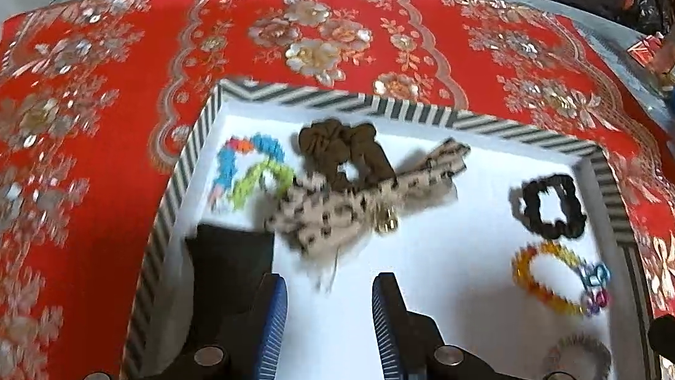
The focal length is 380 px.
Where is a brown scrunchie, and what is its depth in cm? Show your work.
Position in the image: (328, 142)
Edges: (315, 167), (374, 141)
Size in the image = √((374 − 315)² + (167 − 141)²) = 64 px
True size ≈ 4.6 cm
Depth = focal length × true size / size in the image = 380 × 4.6 / 64 = 27.3 cm
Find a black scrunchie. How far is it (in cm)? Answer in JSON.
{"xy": [574, 225], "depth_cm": 25.6}
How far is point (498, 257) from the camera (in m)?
0.245
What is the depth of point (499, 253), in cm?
24.7
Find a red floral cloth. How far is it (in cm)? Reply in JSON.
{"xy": [18, 267], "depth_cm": 20.2}
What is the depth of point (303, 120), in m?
0.292
